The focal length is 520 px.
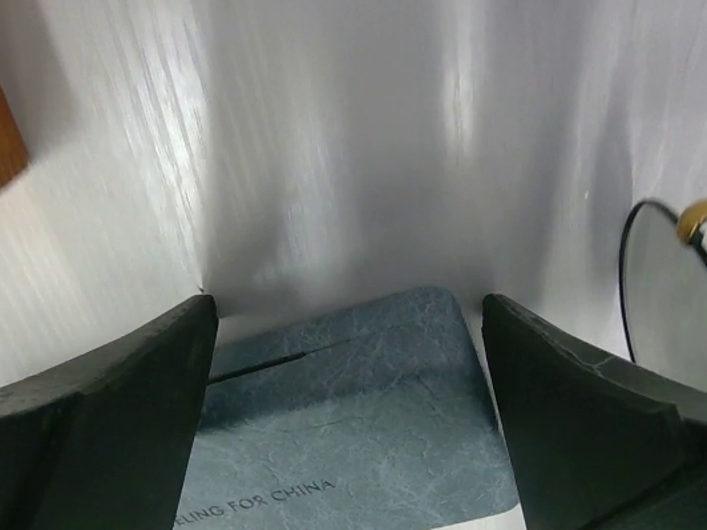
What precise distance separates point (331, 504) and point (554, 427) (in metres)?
0.074

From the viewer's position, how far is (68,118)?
12.3cm

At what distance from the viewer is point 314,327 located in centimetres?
14.6

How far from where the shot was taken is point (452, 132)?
0.123 meters

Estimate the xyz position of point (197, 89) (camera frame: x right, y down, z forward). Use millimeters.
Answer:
(-36, -41, 118)

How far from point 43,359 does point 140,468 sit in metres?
0.094

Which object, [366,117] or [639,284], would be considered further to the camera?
[639,284]

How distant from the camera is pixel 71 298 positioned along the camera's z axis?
0.505ft

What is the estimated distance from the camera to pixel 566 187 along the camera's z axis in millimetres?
130

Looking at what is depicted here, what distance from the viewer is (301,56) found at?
0.114m

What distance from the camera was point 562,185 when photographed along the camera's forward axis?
5.11 inches

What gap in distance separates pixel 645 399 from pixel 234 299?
0.357 feet

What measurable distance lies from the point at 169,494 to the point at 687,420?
0.328 feet

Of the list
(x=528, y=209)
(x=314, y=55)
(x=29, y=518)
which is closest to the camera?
(x=29, y=518)

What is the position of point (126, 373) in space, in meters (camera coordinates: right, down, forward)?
(-0.040, 0.019, 0.091)

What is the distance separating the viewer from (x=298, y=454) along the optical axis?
5.40 inches

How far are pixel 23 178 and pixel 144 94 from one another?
0.043 metres

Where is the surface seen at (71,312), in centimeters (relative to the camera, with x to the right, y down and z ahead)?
(-8.5, 1.4, 15.7)

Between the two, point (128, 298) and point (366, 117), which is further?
point (128, 298)

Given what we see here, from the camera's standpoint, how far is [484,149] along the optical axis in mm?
125

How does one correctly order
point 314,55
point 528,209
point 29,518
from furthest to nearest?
point 528,209, point 314,55, point 29,518

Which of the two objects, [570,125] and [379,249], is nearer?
[570,125]

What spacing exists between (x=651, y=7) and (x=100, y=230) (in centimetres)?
14.3
